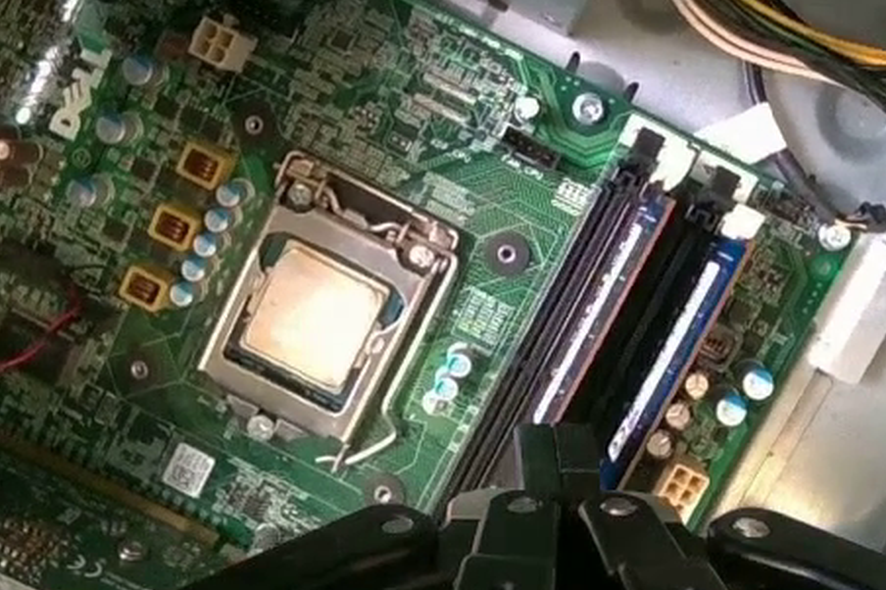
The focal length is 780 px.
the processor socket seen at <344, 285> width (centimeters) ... 5.0
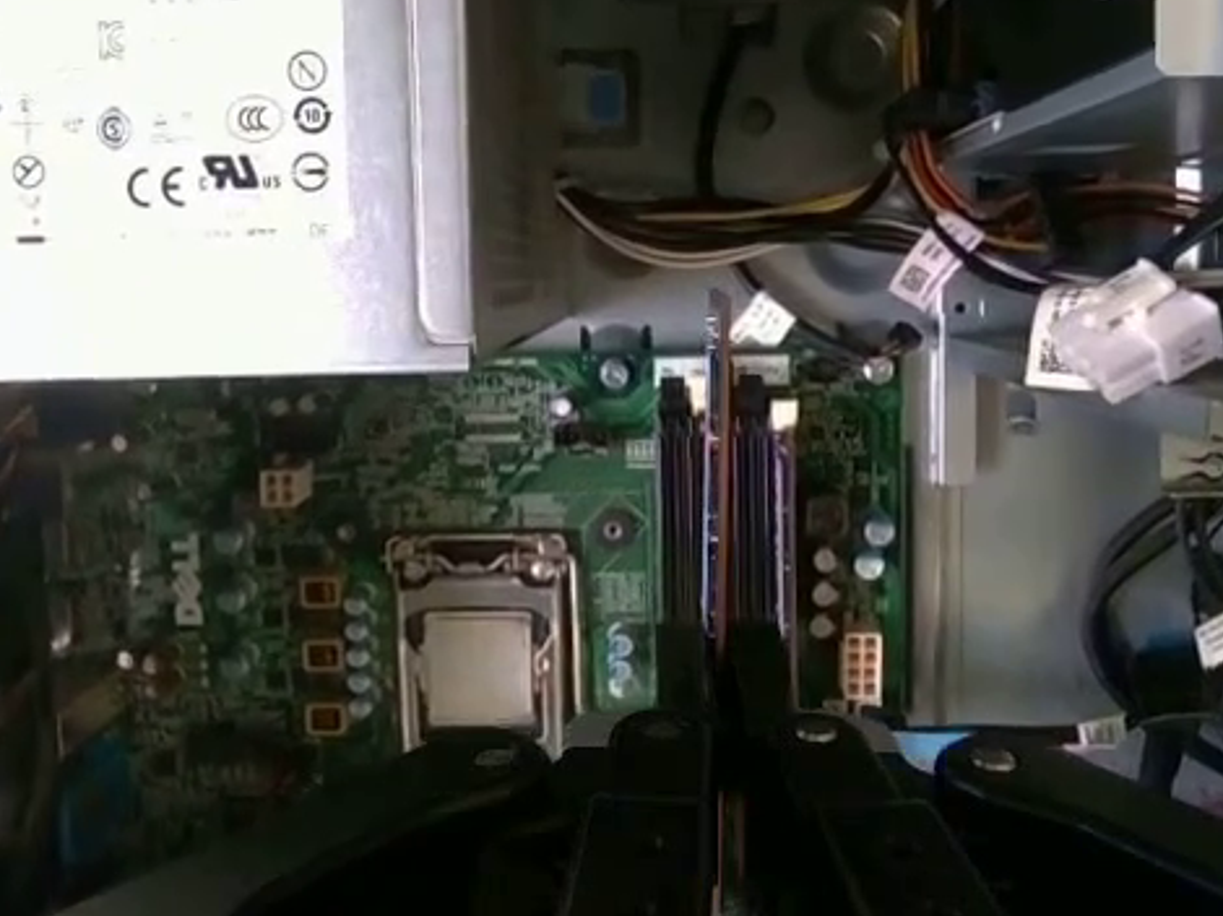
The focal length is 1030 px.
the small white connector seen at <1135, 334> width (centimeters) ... 2.2
